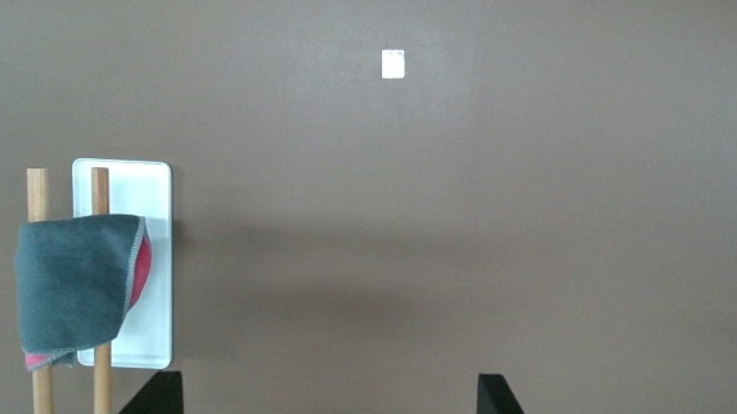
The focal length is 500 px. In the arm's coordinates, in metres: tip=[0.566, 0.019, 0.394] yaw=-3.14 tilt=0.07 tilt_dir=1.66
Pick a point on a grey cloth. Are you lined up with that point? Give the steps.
Grey cloth: pixel (72, 262)
Where the gripper would land: (352, 194)
Error right in the picture ≈ -0.244 m
Error up in the picture ≈ -0.037 m
Picture right, in the arm's axes = (cos(yaw), sin(yaw)) = (cos(-3.14), sin(-3.14)) = (-1.000, -0.002)
Picture up, in the arm's axes = (-sin(yaw), cos(yaw)) = (0.002, -1.000)
Move = error right × picture right + error up × picture up = -0.244 × (-1.000, -0.002) + (-0.037) × (0.002, -1.000) = (0.244, 0.037) m
Goal = tip + move = (0.566, 0.019) + (0.244, 0.037) = (0.810, 0.056) m
Distance to move = √(0.244² + 0.037²) = 0.247 m
Lined up (within 0.02 m)? 0.247 ≥ 0.02, so no
